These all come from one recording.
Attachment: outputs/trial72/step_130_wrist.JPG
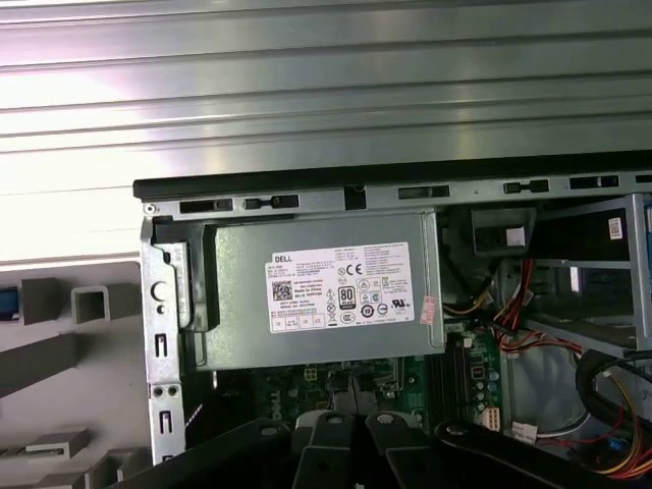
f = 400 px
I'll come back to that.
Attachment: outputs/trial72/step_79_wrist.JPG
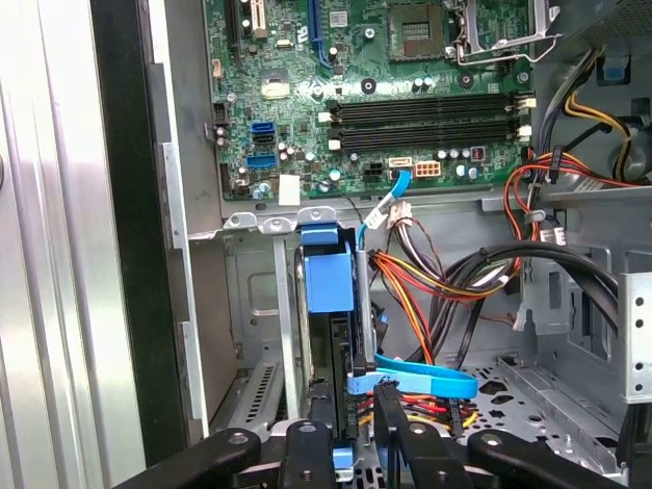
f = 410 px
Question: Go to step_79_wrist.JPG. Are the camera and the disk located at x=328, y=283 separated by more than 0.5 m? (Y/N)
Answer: N

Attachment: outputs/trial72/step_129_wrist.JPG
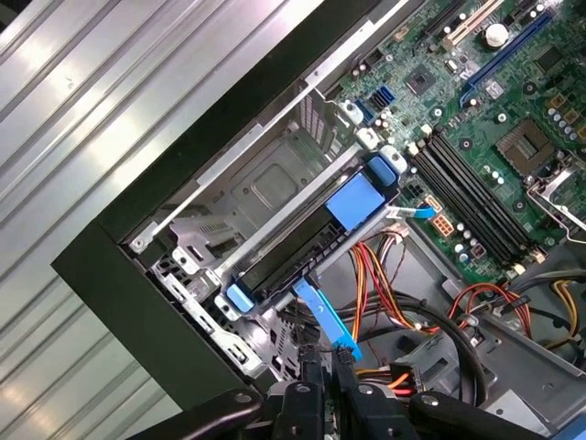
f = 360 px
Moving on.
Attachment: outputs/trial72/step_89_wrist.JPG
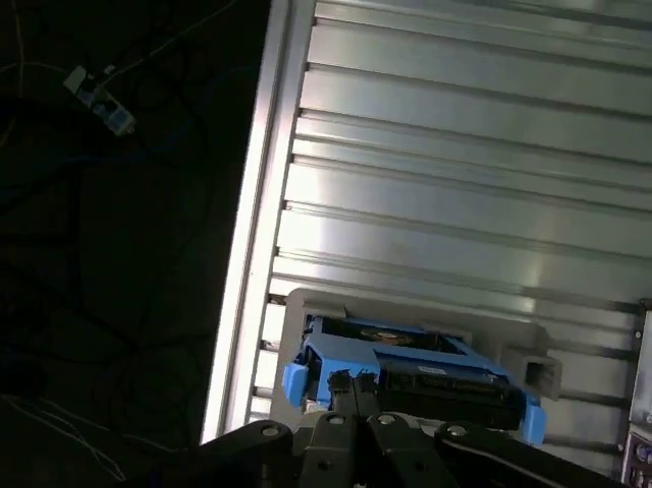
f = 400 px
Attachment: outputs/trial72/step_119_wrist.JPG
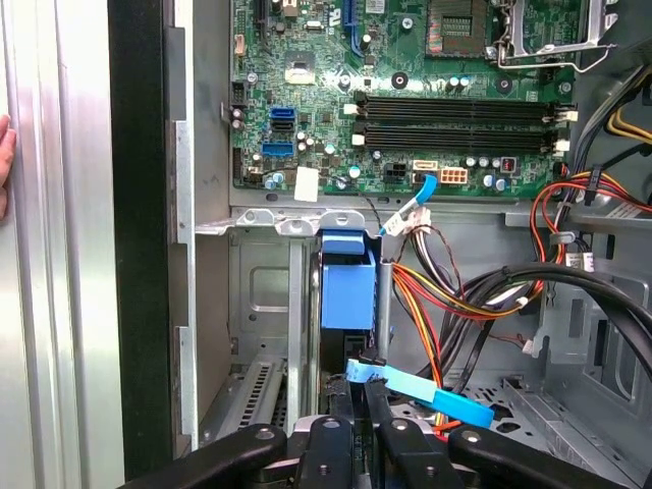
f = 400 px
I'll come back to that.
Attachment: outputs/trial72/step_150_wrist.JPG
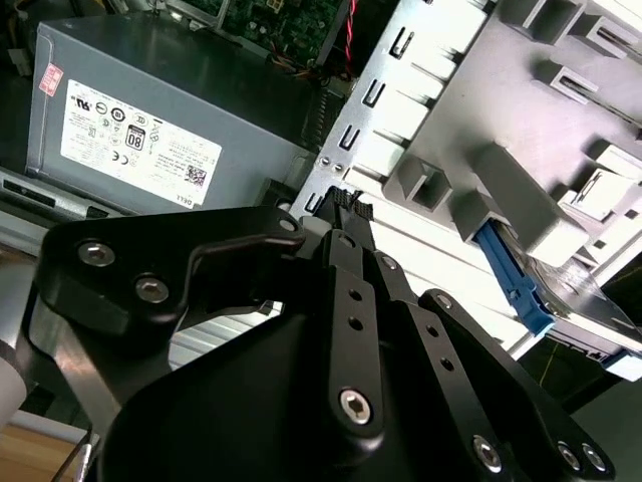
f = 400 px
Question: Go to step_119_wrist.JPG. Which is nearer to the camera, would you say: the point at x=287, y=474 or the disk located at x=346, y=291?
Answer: The point at x=287, y=474 is the nearer one.

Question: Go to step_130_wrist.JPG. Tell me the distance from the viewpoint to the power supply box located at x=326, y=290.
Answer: Depth: 0.215 m.

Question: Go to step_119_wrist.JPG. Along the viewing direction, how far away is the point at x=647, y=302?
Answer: Depth: 0.219 m.

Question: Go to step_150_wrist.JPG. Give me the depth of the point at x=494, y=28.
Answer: The depth is 0.299 m.

